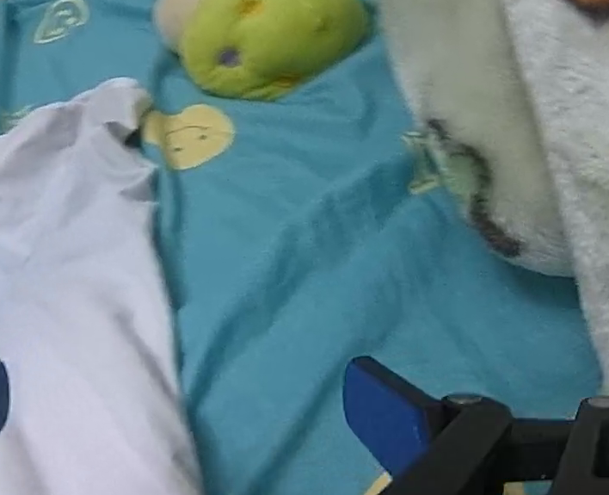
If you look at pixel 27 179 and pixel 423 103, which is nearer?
pixel 423 103

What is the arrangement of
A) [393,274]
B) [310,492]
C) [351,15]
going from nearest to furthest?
[310,492] < [393,274] < [351,15]

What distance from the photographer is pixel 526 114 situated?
8.30 inches

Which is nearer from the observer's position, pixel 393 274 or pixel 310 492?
pixel 310 492

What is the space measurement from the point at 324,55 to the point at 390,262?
0.600 ft

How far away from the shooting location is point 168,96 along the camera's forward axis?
1.564ft

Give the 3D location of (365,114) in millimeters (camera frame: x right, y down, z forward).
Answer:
(39, -81, 389)

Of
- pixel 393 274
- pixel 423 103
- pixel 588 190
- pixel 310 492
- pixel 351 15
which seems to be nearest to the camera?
pixel 588 190

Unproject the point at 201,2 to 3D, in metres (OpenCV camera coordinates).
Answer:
(-0.070, -0.176, 0.431)

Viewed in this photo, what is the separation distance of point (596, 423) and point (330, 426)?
0.168m

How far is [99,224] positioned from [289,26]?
0.606 feet

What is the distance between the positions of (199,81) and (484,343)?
0.940 ft

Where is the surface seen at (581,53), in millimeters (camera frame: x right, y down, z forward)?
(80, -52, 163)

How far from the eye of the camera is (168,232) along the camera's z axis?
1.151ft

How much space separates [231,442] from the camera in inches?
9.73

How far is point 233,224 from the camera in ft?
1.144

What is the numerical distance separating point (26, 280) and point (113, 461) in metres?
0.145

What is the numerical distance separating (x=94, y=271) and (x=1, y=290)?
6.6cm

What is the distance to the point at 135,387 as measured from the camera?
0.253 m

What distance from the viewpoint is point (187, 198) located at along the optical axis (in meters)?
0.378

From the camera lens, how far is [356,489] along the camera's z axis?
0.738 ft

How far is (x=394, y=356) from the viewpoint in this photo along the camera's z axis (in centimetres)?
26.9

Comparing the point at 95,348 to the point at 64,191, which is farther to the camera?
the point at 64,191
